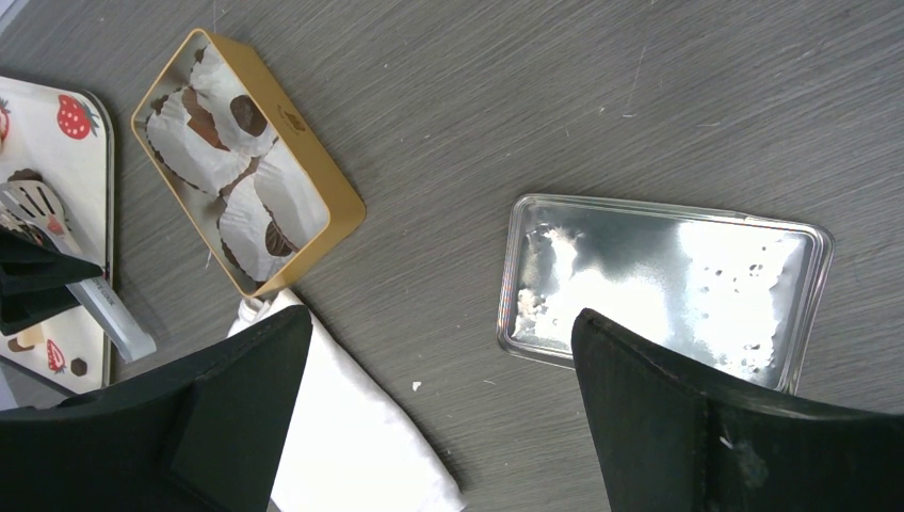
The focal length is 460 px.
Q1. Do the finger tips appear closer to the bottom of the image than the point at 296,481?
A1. No.

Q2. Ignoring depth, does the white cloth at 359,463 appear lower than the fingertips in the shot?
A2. Yes.

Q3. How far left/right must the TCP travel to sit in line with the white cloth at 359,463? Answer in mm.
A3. 72 mm left.

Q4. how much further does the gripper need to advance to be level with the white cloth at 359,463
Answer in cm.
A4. 4.0 cm.

